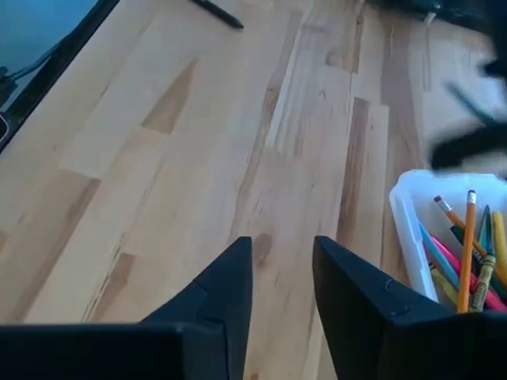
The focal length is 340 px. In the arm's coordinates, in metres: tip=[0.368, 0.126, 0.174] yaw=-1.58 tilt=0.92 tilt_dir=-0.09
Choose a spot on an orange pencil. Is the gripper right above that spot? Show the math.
Orange pencil: pixel (470, 220)
Going straight down, the gripper lands at: (237, 338)
Error right in the picture ≈ 0.213 m
Error up in the picture ≈ 0.103 m
Picture right, in the arm's axes = (cos(yaw), sin(yaw)) = (cos(-1.58), sin(-1.58)) = (-0.009, -1.000)
Picture up, in the arm's axes = (-sin(yaw), cos(yaw)) = (1.000, -0.009)
Move = error right × picture right + error up × picture up = 0.213 × (-0.009, -1.000) + 0.103 × (1.000, -0.009) = (0.101, -0.214) m
Goal = tip + move = (0.368, 0.126) + (0.101, -0.214) = (0.469, -0.088) m
Distance to move = √(0.101² + (-0.214)²) = 0.237 m
Lined up (within 0.02 m)? 0.237 ≥ 0.02, so no
